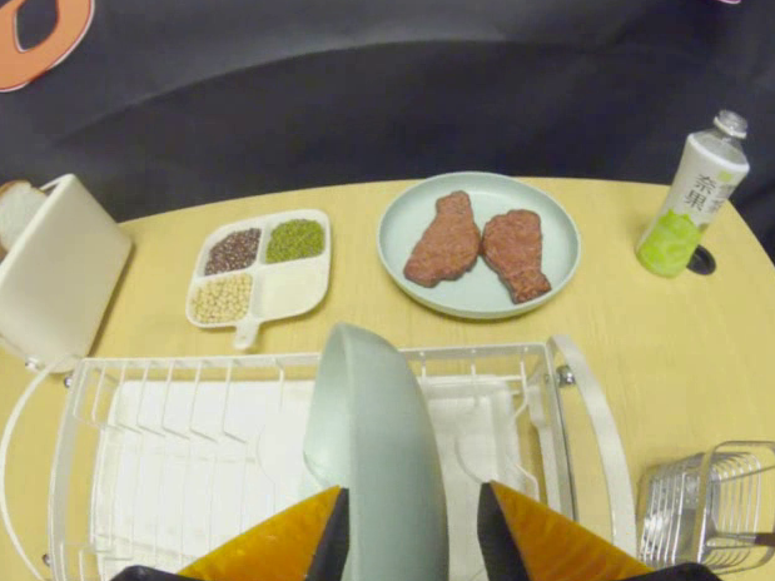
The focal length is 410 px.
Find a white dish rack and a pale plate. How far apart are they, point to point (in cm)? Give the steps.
White dish rack: pixel (180, 460), depth: about 29.7 cm
Pale plate: pixel (470, 297), depth: about 39.0 cm
Difference in the image plane: about 31.1 cm
Depth difference = 39.0 - 29.7 = 9.3 cm
Distance = sqrt(difference in the image plane^2 + depth difference^2) = sqrt(31.1^2 + 9.3^2) = 32.5 cm
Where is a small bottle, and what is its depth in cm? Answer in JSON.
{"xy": [714, 165], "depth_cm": 24.7}
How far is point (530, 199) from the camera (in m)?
0.439
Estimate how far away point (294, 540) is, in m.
0.098
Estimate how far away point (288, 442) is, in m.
0.307
